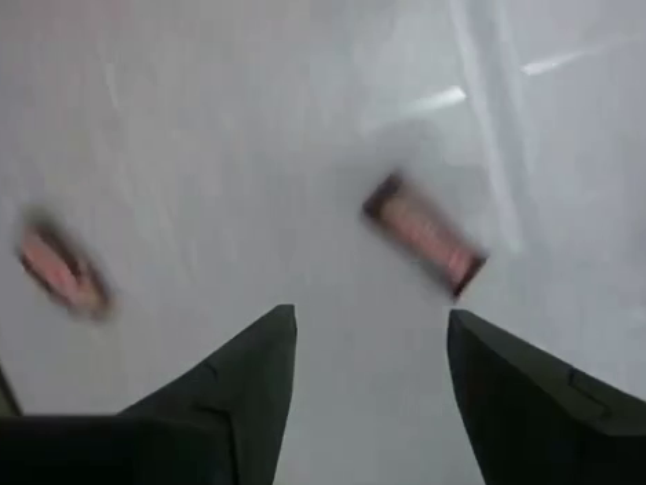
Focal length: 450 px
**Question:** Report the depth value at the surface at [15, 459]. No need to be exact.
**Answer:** 0.04 m.

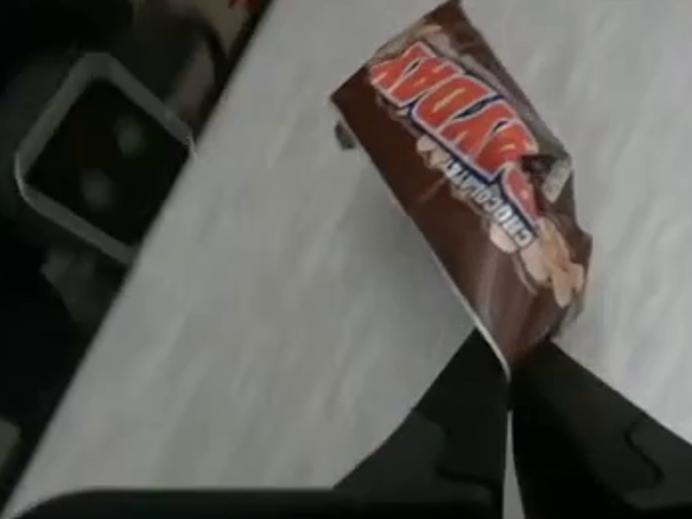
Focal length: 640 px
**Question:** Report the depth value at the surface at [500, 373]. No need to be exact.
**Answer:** 0.08 m.

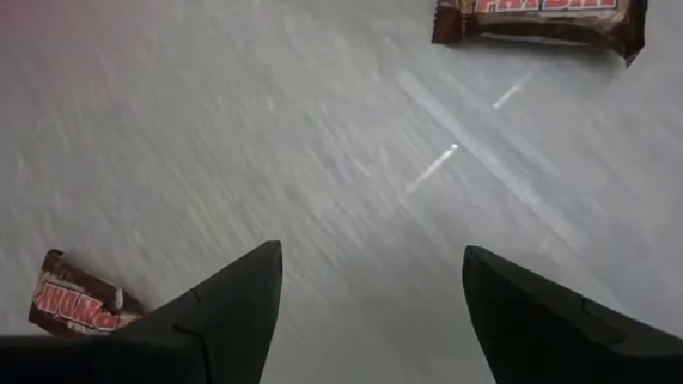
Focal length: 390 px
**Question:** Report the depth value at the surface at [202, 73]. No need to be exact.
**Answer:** 0.22 m.

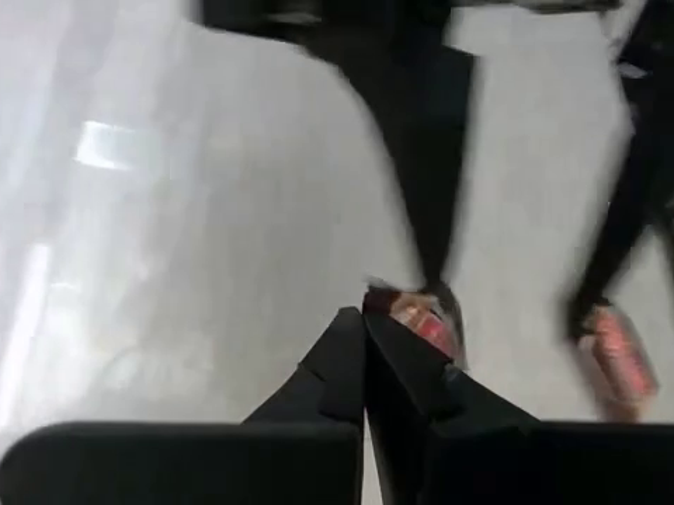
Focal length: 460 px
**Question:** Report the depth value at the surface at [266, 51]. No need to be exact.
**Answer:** 0.27 m.

